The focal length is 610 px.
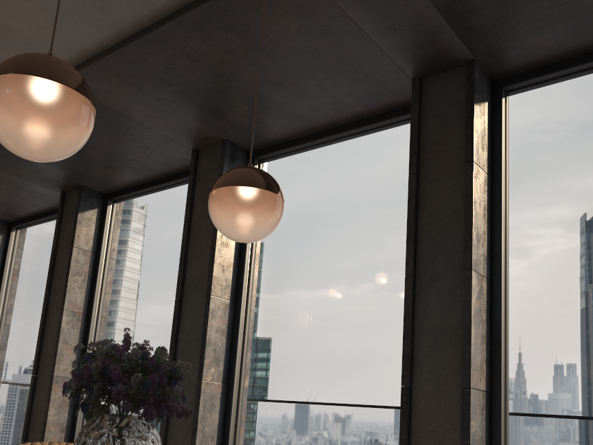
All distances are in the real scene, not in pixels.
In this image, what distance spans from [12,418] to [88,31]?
169 inches

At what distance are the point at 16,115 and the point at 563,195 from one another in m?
2.80

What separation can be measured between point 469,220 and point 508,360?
765 millimetres

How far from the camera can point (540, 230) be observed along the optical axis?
328cm

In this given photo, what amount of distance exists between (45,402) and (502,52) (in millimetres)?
4564

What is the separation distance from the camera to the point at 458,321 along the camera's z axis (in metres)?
3.11

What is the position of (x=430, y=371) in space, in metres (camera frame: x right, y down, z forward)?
(0.70, 0.78, 3.12)

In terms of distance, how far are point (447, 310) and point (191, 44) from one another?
2043mm

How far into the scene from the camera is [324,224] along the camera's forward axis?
4.20 metres

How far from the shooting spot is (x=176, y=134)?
463 cm

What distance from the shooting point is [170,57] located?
3.68 meters

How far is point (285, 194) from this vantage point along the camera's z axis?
4518mm

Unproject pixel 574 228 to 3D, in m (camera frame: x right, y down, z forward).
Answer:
(1.43, 0.03, 3.17)

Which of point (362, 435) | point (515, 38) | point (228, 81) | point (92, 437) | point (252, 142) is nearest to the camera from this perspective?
point (92, 437)

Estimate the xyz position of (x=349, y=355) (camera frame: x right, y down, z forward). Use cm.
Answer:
(34, 83, 376)

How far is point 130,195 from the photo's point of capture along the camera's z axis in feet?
18.9

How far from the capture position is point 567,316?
3.05 m

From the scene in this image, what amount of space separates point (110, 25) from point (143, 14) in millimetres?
243

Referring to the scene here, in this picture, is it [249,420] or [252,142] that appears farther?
[249,420]

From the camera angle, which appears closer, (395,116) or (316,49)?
(316,49)

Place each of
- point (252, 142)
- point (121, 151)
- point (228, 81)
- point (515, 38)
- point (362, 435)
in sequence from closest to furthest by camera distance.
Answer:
point (252, 142) → point (515, 38) → point (362, 435) → point (228, 81) → point (121, 151)

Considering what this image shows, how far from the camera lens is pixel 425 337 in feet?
10.5
